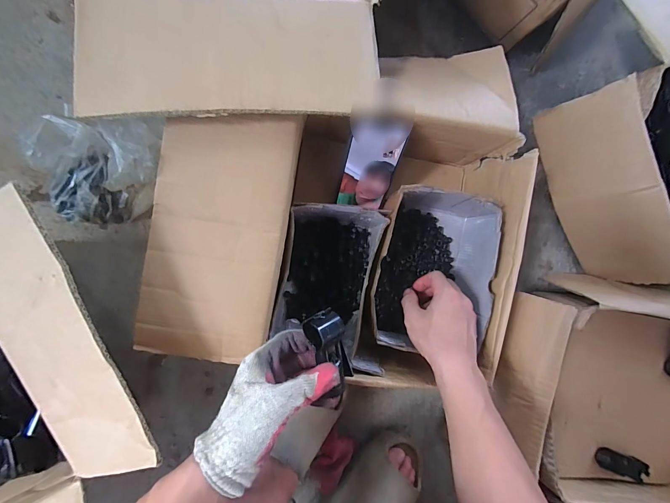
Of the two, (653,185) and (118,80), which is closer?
(118,80)

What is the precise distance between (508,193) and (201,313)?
41.5 cm

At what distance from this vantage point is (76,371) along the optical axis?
289 mm

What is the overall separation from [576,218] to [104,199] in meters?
0.715

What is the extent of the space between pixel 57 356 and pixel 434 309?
0.385 m

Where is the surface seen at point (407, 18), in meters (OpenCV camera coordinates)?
(0.115, -0.371, 0.522)

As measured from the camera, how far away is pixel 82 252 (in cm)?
45.3

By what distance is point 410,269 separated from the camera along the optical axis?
0.495m

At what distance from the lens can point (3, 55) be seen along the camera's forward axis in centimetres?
42.4

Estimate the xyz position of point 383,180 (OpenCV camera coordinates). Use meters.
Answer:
(0.067, -0.098, 0.456)

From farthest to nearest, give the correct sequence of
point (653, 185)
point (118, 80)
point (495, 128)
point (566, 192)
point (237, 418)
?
point (566, 192) > point (653, 185) > point (495, 128) > point (118, 80) > point (237, 418)

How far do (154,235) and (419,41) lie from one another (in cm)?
48.8

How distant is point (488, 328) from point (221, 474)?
345 mm

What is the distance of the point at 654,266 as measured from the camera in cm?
47.8

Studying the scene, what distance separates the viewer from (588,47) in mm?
573

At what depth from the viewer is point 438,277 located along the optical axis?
43.5cm

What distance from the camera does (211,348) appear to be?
35.4 centimetres

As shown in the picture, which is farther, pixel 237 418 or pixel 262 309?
pixel 262 309

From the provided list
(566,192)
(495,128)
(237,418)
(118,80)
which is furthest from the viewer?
(566,192)

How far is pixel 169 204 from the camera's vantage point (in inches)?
13.51

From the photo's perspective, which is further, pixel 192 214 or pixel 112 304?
pixel 112 304

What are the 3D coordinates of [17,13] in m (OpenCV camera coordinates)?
(-0.412, -0.308, 0.425)

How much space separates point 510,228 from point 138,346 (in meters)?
0.469
